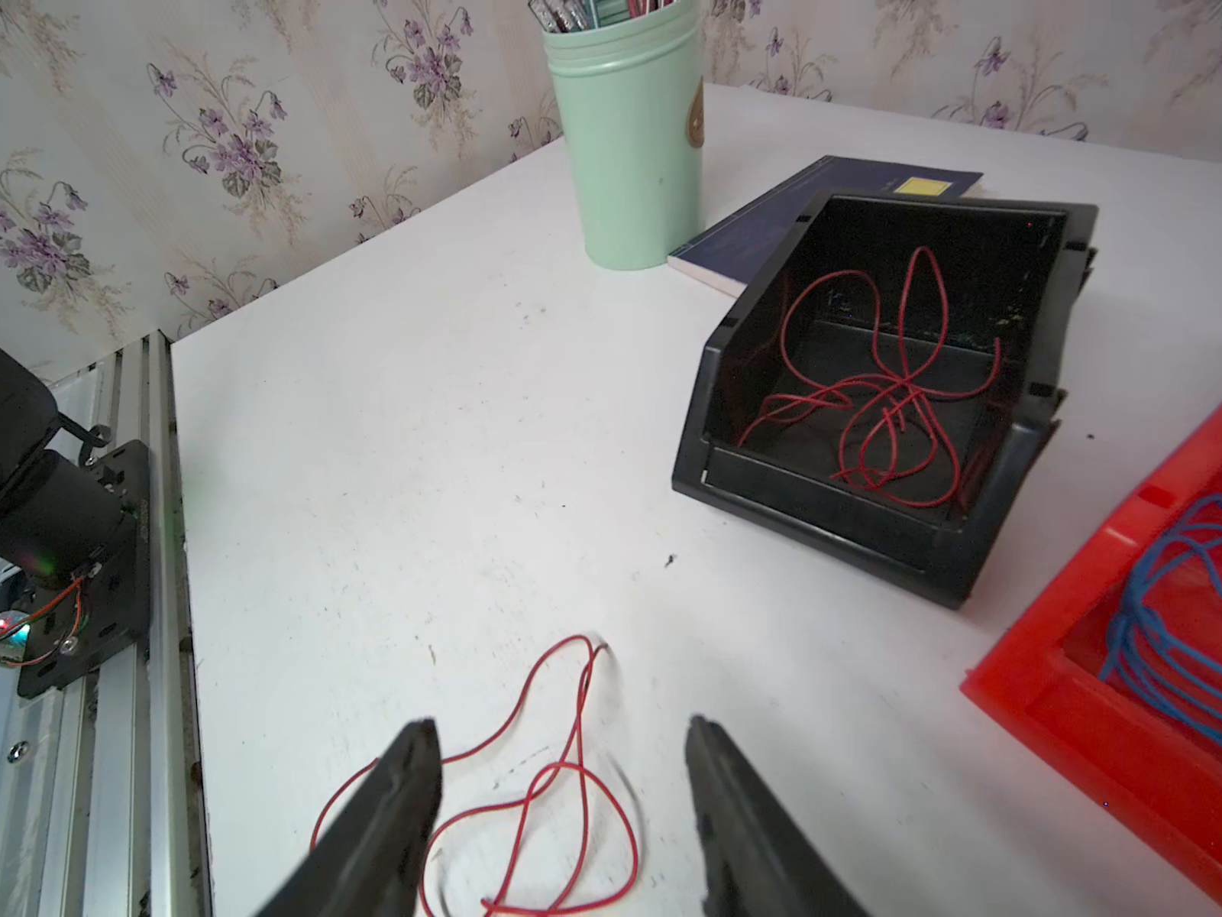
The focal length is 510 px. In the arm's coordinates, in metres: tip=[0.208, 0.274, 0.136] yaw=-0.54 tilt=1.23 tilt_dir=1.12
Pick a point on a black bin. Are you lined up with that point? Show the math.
Black bin: pixel (1013, 250)
Going straight down, the gripper lands at: (637, 861)
Gap right in the image ~ 0.212 m
Gap up in the image ~ 0.214 m
Image right, in the arm's axes = (cos(yaw), sin(yaw)) = (cos(-0.54), sin(-0.54)) = (0.858, -0.514)
Image up, in the arm's axes = (-sin(yaw), cos(yaw)) = (0.514, 0.858)
Move = gap right * image right + gap up * image up = 0.212 * (0.858, -0.514) + 0.214 * (0.514, 0.858) = (0.292, 0.075) m
Target = tip + move = (0.208, 0.274) + (0.292, 0.075) = (0.500, 0.349) m
Length of the move = sqrt(0.292**2 + 0.075**2) = 0.301 m
Lined up (within 0.02 m)? 0.301 >= 0.02, so no
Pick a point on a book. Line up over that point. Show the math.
Book: pixel (727, 253)
Going straight down, the gripper lands at: (637, 861)
Gap right in the image ~ 0.107 m
Gap up in the image ~ 0.349 m
Image right, in the arm's axes = (cos(yaw), sin(yaw)) = (cos(-0.54), sin(-0.54)) = (0.858, -0.514)
Image up, in the arm's axes = (-sin(yaw), cos(yaw)) = (0.514, 0.858)
Move = gap right * image right + gap up * image up = 0.107 * (0.858, -0.514) + 0.349 * (0.514, 0.858) = (0.271, 0.244) m
Target = tip + move = (0.208, 0.274) + (0.271, 0.244) = (0.479, 0.518) m
Length of the move = sqrt(0.271**2 + 0.244**2) = 0.365 m
Lined up already (within 0.02 m)? 0.365 >= 0.02, so no
